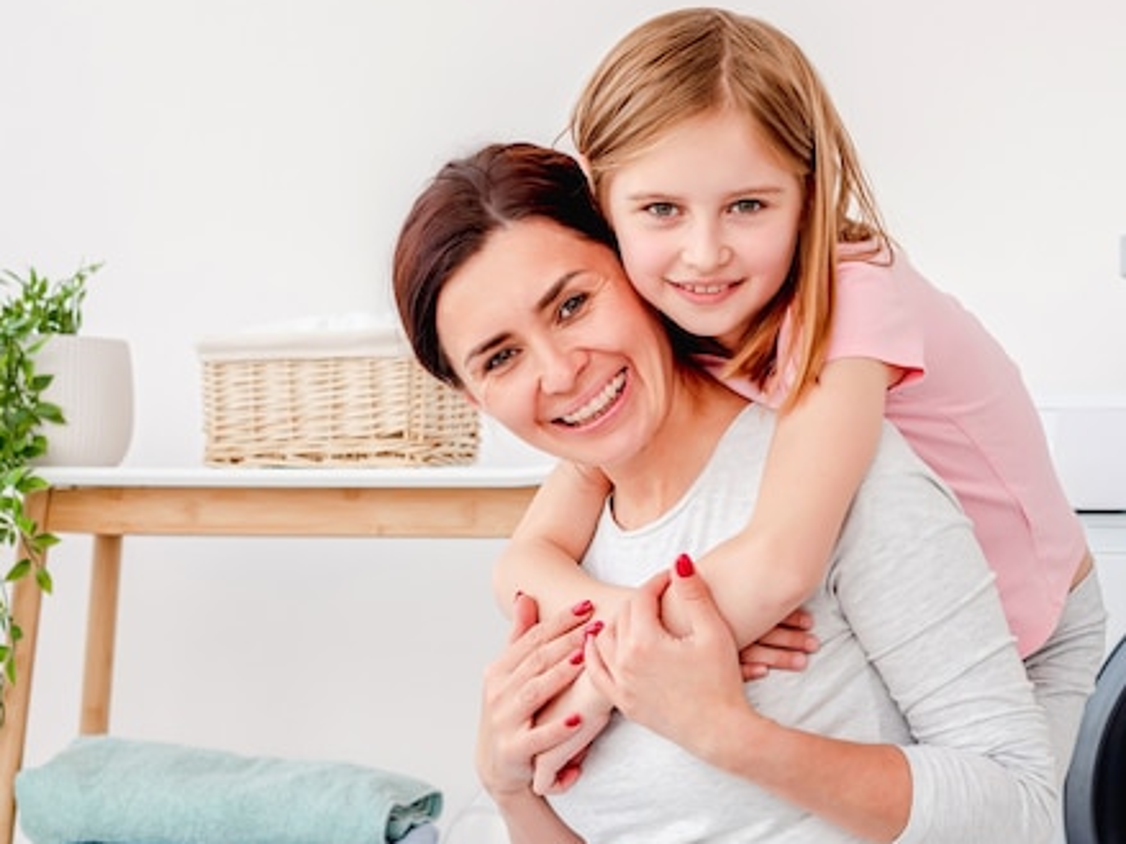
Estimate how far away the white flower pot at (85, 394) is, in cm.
223.0
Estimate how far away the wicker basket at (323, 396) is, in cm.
208.2
